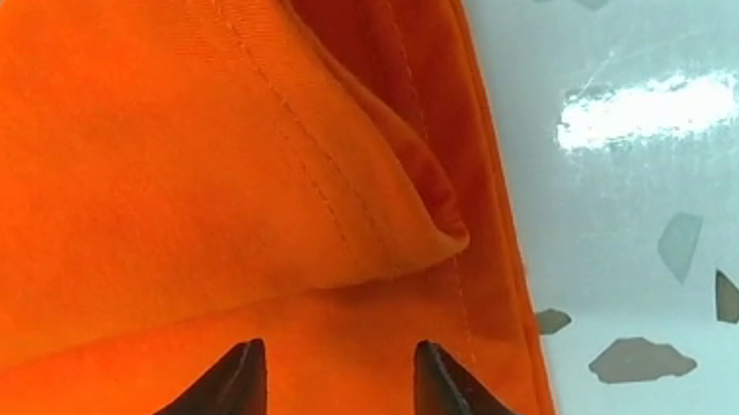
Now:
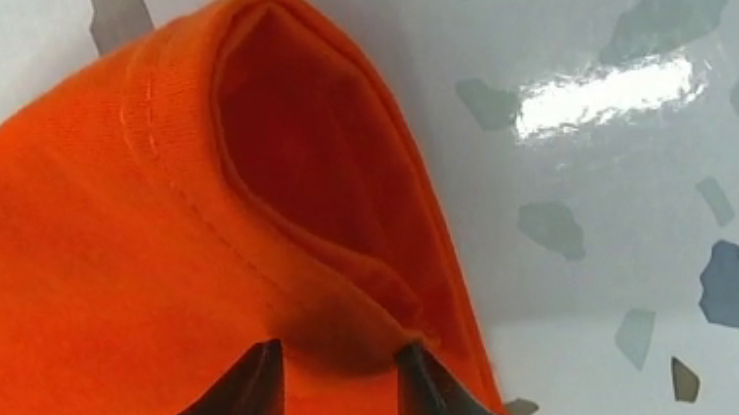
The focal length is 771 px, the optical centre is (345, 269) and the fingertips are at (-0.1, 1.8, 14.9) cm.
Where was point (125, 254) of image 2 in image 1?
[153, 118]
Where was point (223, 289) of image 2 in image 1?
[253, 158]
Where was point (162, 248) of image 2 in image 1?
[191, 112]
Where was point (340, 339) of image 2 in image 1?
[370, 222]
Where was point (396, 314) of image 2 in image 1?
[428, 202]
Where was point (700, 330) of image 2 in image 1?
out of view
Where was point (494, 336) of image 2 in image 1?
[529, 237]
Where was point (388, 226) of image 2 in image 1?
[427, 98]
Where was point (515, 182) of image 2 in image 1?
[564, 63]
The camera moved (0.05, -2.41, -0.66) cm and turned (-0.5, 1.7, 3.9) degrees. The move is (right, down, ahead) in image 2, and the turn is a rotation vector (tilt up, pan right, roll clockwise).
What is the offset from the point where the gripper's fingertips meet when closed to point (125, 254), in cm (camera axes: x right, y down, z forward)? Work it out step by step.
Match in image 1: (153, 118)
Lens distortion: small
With the camera's turn undone = (153, 118) rotated by (0.5, -1.7, -3.9) degrees = (118, 124)
Parallax in y = 124 - 254 = -130 px
Pixels from centre = 124 - 269 = -145 px
Depth = (focal length × move down - pixels from centre × move ahead) / parallax = (771 × (-2.41) - (-145) × (-0.66)) / (-130) = (-1858.11 - 95.7) / (-130) = -1953.81 / (-130) = 15.0 cm
Right of the camera = (x - centre x) × depth / focal length = (125 - 345) × 15.0 / 771 = -4.3 cm
Down from the camera = (y - centre y) × depth / focal length = (254 - 269) × 15.0 / 771 = -0.3 cm
From the fingertips = (right, down, depth) - fingertips = (-4.3, -0.3, 15.0) - (-0.1, 1.8, 14.9) = (-4.2, -2.1, 0.1) cm
Is that point where the fingertips would close? no
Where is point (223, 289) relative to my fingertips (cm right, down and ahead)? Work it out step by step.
Match in image 1: (253, 158)
Lens distortion: small
With the camera's turn undone = (253, 158) rotated by (0.5, -1.7, -3.9) degrees = (222, 158)
Parallax in y = 158 - 289 = -131 px
Pixels from centre = 158 - 269 = -111 px
Depth = (focal length × move down - pixels from centre × move ahead) / parallax = (771 × (-2.41) - (-111) × (-0.66)) / (-131) = (-1858.11 - 73.26) / (-131) = -1931.37 / (-131) = 14.7 cm
Right of the camera = (x - centre x) × depth / focal length = (223 - 345) × 14.7 / 771 = -2.3 cm
Down from the camera = (y - centre y) × depth / focal length = (289 - 269) × 14.7 / 771 = 0.4 cm
From the fingertips = (right, down, depth) - fingertips = (-2.3, 0.4, 14.7) - (-0.1, 1.8, 14.9) = (-2.2, -1.4, -0.2) cm
Is that point where the fingertips would close? maybe
